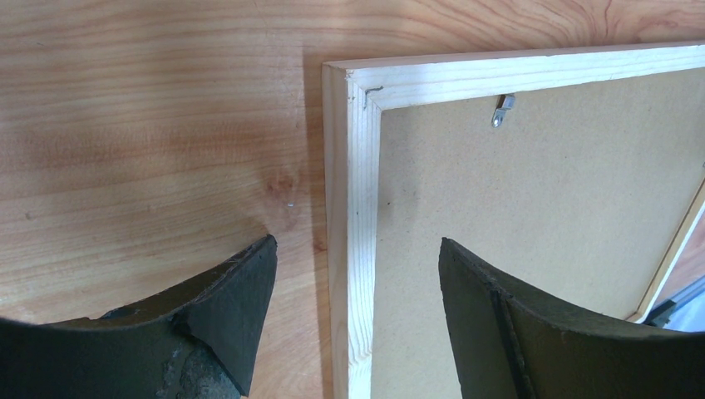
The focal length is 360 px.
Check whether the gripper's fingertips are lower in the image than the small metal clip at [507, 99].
yes
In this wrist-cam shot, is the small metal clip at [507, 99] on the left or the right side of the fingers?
right
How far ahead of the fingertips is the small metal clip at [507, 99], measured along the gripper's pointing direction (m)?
0.064
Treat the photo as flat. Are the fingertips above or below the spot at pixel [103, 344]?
above
